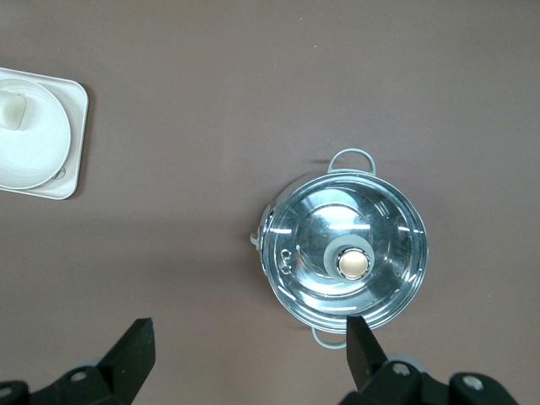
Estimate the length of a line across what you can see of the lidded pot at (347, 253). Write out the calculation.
True span: about 24.0 cm
Edge pixels: (282, 303), (405, 196)
Span in the image = sqrt((405 - 282)^2 + (303 - 196)^2) = 163 px
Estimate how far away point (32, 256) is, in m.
0.62
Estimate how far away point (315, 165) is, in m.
0.60
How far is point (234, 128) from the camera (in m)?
0.60
